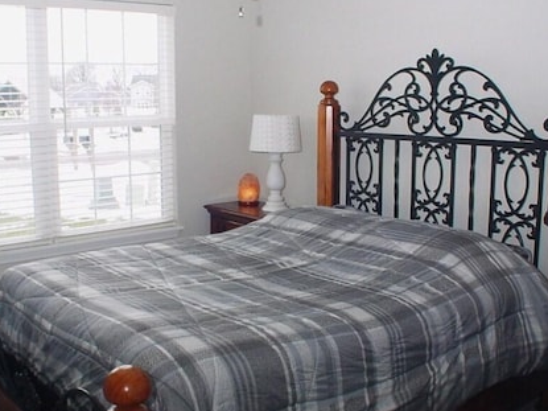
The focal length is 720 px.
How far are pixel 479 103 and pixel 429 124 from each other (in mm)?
311

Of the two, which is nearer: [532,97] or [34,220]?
[532,97]

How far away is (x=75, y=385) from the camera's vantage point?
88.2 inches

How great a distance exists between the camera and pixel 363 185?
3.98 meters

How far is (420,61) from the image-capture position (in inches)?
142

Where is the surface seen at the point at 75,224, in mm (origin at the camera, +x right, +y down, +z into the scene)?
(-1163, 108, 4158)

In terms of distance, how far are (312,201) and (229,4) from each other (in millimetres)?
1372

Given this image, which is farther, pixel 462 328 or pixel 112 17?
pixel 112 17

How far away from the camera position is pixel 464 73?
348 cm

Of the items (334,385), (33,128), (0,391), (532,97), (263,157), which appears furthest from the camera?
(263,157)

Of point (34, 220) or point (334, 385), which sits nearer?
point (334, 385)

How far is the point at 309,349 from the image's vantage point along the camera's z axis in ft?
7.26

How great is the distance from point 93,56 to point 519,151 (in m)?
2.37

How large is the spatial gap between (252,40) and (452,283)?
252cm

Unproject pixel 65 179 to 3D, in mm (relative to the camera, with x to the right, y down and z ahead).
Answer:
(-1203, -152, 4082)

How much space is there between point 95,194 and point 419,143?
1895mm

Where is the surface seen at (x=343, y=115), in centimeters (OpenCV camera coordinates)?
(39, -50, 402)

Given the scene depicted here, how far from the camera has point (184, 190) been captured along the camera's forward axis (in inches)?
179

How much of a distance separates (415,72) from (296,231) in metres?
1.04

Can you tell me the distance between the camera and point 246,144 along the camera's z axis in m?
4.82

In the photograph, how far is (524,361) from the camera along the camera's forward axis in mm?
2864

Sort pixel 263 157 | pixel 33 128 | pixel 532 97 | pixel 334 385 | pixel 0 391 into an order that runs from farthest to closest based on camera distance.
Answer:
pixel 263 157 > pixel 33 128 > pixel 532 97 > pixel 0 391 > pixel 334 385

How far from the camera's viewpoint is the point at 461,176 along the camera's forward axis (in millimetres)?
3549
